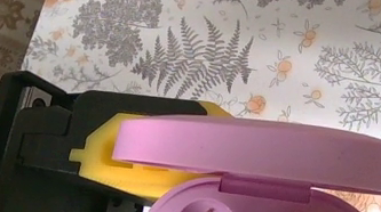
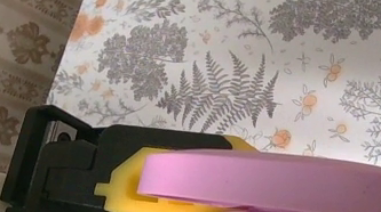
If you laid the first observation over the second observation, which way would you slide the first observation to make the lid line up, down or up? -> down
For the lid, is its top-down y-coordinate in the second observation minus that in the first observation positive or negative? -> positive
